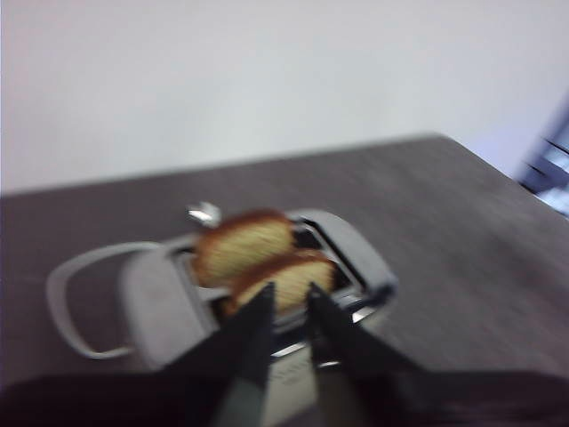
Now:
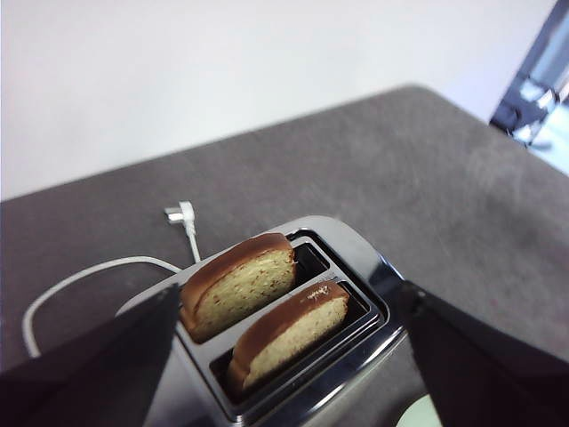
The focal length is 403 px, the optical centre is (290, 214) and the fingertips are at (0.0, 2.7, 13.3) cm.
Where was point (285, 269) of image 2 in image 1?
[285, 246]
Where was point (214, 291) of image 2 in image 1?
[219, 244]
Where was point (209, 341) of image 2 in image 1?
[212, 288]
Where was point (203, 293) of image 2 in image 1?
[210, 244]
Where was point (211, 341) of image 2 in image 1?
[213, 288]
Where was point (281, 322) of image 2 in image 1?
[267, 268]
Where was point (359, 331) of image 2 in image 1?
[341, 297]
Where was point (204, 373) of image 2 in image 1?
[197, 303]
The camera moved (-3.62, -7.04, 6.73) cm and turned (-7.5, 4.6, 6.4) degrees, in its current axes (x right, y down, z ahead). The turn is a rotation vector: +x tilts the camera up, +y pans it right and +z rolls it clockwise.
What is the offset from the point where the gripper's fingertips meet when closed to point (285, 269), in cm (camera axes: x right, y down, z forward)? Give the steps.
Match in image 1: (285, 246)
Lens distortion: small
Corrected for the turn = (285, 246) rotated by (7.5, -4.6, -6.4) degrees = (253, 195)
Disparity in y = 195 - 269 = -74 px
Pixels from centre = 195 - 214 = -19 px
Depth = (focal length · move down - pixels from centre · move ahead) / disparity = (403 · (-7.04) - (-19) · 6.73) / (-74) = (-2837.12 - (-127.87)) / (-74) = -2709.25 / (-74) = 36.6 cm
Right of the camera = (x - centre x) · depth / focal length = (285 - 290) · 36.6 / 403 = -0.5 cm
Down from the camera = (y - centre y) · depth / focal length = (269 - 214) · 36.6 / 403 = 5.0 cm
From the fingertips = (right, down, depth) - fingertips = (-0.5, 5.0, 36.6) - (0.0, 2.7, 13.3) = (-0.5, 2.3, 23.3) cm
Is that point where the fingertips would close? no
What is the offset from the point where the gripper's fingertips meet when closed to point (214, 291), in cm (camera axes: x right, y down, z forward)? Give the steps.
Match in image 1: (219, 244)
Lens distortion: small
Corrected for the turn = (219, 244) rotated by (7.5, -4.6, -6.4) degrees = (186, 201)
Disparity in y = 201 - 291 = -90 px
Pixels from centre = 201 - 214 = -13 px
Depth = (focal length · move down - pixels from centre · move ahead) / disparity = (403 · (-7.04) - (-13) · 6.73) / (-90) = (-2837.12 - (-87.49)) / (-90) = -2749.63 / (-90) = 30.6 cm
Right of the camera = (x - centre x) · depth / focal length = (214 - 290) · 30.6 / 403 = -5.8 cm
Down from the camera = (y - centre y) · depth / focal length = (291 - 214) · 30.6 / 403 = 5.8 cm
From the fingertips = (right, down, depth) - fingertips = (-5.8, 5.8, 30.6) - (0.0, 2.7, 13.3) = (-5.8, 3.1, 17.3) cm
Is that point where the fingertips would close? no
